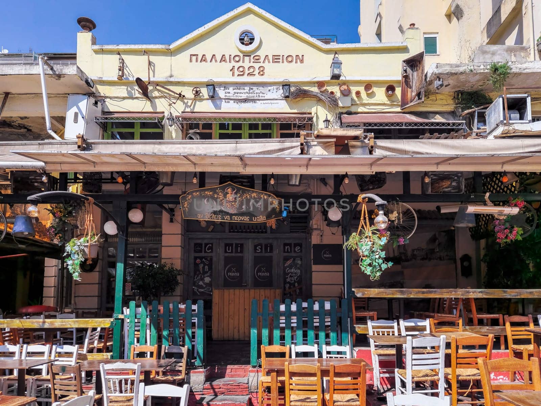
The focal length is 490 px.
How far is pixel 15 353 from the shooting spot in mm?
7688

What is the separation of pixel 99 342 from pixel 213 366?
260 centimetres

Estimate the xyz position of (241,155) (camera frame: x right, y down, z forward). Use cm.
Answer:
(-47, -78, 792)

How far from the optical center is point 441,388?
6.39m

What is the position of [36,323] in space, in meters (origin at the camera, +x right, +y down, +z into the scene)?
(-4.10, 2.11, 8.51)

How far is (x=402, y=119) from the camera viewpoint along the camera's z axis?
10.7 m

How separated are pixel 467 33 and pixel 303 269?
1091 centimetres

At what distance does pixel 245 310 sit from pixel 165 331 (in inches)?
148

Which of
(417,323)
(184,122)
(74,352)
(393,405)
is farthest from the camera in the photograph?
(184,122)

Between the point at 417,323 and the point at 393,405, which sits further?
the point at 417,323

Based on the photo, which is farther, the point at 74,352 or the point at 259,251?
the point at 259,251

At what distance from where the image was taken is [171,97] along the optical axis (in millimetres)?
11281

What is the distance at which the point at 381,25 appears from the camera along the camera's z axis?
2177 centimetres

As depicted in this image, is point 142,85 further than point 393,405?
Yes

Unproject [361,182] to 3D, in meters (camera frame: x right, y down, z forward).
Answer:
(1.92, -0.42, 10.21)

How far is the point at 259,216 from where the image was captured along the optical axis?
907 cm

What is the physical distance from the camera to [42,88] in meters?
10.2

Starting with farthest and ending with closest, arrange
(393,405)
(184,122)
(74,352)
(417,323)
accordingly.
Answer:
(184,122), (417,323), (74,352), (393,405)

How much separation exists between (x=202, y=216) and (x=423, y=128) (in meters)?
5.44

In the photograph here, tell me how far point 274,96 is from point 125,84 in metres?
3.46

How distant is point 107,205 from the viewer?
13188 mm

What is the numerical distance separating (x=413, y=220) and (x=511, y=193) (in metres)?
1.89

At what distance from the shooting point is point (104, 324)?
8.52 m
